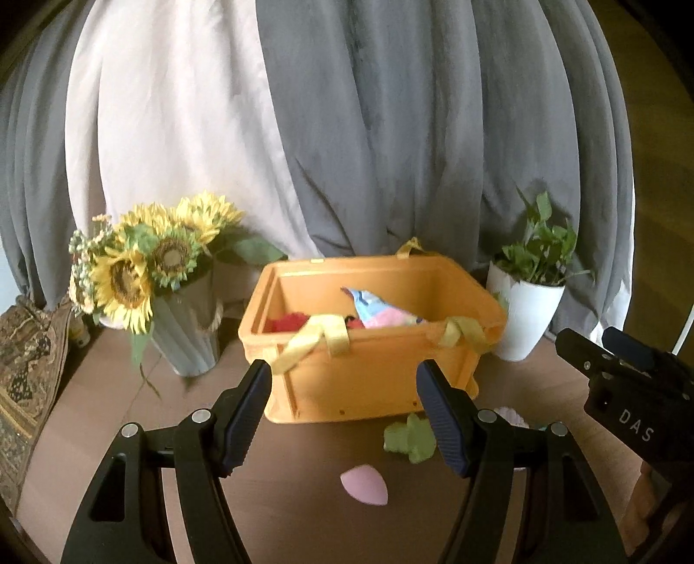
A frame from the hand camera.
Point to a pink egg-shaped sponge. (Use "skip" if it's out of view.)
(x=365, y=486)
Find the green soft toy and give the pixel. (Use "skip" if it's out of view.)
(x=408, y=441)
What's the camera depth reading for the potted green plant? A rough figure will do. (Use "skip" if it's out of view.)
about 0.32 m
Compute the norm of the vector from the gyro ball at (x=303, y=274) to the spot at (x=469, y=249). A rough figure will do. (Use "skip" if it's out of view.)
skip
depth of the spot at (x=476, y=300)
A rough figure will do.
about 0.31 m
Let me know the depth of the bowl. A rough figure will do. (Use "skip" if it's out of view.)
skip
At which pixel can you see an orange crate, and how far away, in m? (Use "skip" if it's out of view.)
(x=373, y=382), 0.29 m
